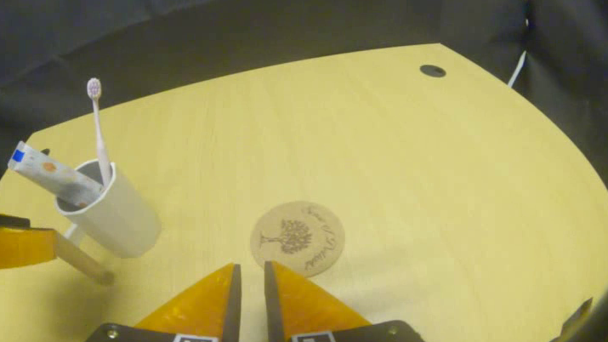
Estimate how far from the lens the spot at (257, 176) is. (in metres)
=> 0.336 m.
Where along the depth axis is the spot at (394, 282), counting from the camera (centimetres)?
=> 22.5 cm.
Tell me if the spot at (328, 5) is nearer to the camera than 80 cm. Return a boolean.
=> True
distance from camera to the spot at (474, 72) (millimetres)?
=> 464 mm.
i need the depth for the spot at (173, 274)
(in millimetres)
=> 243 mm.
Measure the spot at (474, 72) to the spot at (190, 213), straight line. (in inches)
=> 23.7 in.
